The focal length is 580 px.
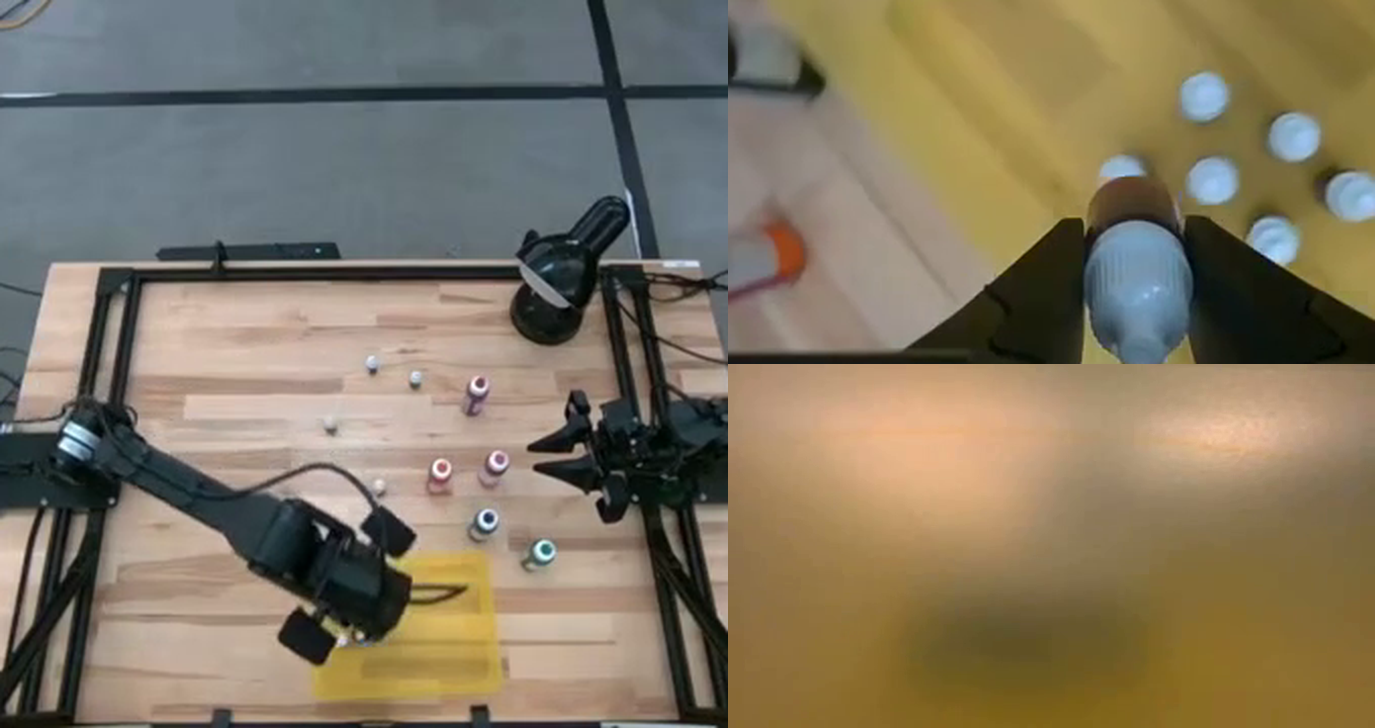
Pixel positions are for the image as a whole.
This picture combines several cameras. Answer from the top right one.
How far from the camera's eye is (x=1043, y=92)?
264mm

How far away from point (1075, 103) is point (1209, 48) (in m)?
0.063

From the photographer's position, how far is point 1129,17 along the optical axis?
0.823 feet

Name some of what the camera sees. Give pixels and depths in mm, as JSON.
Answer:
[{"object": "small food coloring bottle", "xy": [1132, 217], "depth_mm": 94}, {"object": "white cap", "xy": [1135, 288], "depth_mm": 82}]

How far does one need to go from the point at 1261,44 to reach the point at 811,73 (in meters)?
0.209

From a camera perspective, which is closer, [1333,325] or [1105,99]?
[1333,325]

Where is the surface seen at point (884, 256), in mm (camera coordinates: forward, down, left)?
(293, 36, 82)

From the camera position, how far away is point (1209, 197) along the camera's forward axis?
21.1cm

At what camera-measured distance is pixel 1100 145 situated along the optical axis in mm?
259

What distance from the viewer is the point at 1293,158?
0.202 meters

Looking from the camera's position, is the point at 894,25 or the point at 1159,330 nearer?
the point at 1159,330

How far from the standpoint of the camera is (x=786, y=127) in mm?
302

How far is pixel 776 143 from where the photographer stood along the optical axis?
0.304m

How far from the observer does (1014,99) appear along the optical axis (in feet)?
0.879

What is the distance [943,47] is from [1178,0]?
112mm

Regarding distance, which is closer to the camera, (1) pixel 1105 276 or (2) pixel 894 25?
(1) pixel 1105 276

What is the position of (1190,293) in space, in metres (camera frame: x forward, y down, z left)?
(0.086, 0.017, -0.021)

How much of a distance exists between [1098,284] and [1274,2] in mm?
195
